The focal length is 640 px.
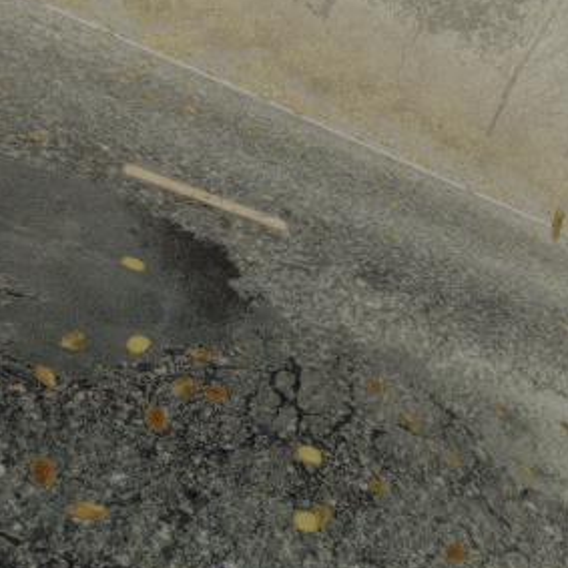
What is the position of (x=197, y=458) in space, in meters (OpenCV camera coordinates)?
(-0.43, 0.87, 3.59)

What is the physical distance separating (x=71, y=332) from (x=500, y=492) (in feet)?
9.68

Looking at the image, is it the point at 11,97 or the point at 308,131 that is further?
the point at 308,131

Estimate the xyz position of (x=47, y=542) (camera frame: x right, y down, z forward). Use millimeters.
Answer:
(-965, 1036, 2970)

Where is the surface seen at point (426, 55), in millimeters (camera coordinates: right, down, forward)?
(4263, -6849, 18056)

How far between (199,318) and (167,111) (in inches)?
125

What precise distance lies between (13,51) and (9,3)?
153cm

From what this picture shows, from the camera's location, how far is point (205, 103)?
7497 mm

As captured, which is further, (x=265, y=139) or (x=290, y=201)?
(x=265, y=139)

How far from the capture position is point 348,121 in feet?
33.5

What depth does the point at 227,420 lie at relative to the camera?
3.87 meters

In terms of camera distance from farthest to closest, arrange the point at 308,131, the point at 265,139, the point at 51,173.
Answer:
the point at 308,131 → the point at 265,139 → the point at 51,173

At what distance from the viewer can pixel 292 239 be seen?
18.8ft

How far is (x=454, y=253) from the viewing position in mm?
7272

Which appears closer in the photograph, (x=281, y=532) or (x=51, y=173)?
(x=281, y=532)

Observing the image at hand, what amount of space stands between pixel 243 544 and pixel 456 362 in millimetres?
2702

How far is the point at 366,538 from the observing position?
3.71 meters

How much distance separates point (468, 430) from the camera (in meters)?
4.82

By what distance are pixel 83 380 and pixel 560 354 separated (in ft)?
15.8

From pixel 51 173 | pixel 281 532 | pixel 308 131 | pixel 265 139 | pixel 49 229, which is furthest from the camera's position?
pixel 308 131

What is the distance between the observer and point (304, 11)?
51.7 ft

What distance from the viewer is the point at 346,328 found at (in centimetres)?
507

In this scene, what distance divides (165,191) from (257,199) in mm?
994
